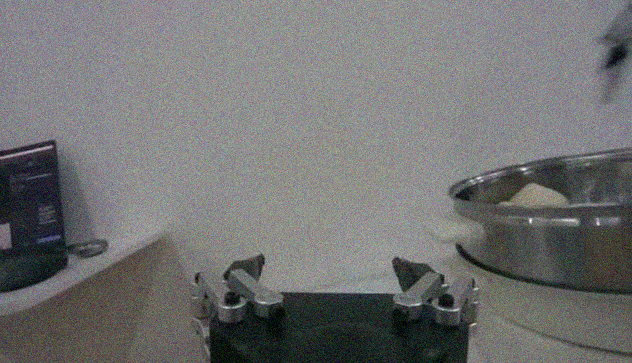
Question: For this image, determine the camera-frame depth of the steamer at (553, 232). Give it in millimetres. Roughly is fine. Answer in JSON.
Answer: {"value_mm": 276}

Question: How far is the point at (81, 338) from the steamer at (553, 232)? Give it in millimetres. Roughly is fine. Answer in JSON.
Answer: {"value_mm": 1087}

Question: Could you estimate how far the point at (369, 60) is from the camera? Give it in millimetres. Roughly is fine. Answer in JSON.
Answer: {"value_mm": 695}

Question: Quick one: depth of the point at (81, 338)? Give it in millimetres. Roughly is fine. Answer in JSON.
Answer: {"value_mm": 862}

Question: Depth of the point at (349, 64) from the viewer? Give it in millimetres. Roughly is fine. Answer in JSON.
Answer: {"value_mm": 701}

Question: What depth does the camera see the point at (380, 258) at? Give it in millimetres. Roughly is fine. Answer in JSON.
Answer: {"value_mm": 743}

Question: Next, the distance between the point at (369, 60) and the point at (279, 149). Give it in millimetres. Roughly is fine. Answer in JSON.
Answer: {"value_mm": 275}

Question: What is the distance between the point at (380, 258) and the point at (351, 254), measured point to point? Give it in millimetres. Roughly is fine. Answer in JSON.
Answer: {"value_mm": 68}

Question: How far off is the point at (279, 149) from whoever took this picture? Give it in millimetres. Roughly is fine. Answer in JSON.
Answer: {"value_mm": 739}

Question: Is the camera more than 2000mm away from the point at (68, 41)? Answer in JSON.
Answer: {"value": false}

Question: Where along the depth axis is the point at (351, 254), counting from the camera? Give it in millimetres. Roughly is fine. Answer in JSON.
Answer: {"value_mm": 751}

